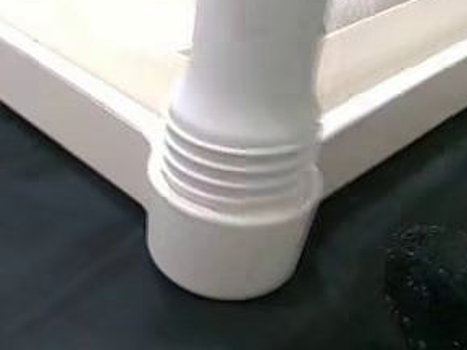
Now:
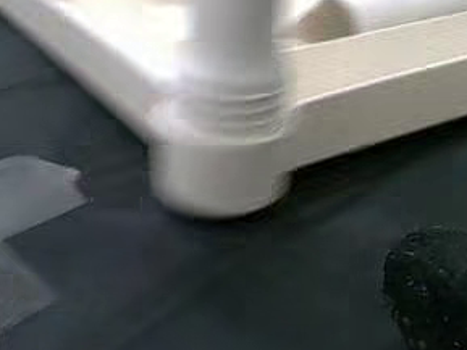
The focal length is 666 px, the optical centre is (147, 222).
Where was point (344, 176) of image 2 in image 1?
hidden
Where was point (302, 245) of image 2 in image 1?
hidden
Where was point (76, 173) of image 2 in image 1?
out of view
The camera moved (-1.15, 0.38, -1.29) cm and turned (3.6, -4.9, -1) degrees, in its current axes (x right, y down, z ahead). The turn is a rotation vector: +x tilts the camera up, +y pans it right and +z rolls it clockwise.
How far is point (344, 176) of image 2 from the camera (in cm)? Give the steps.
Match in image 1: hidden, so can't triangulate
Depth ~ 30.1 cm
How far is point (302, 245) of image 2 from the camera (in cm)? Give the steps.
Match in image 1: hidden, so can't triangulate
Depth ~ 26.0 cm
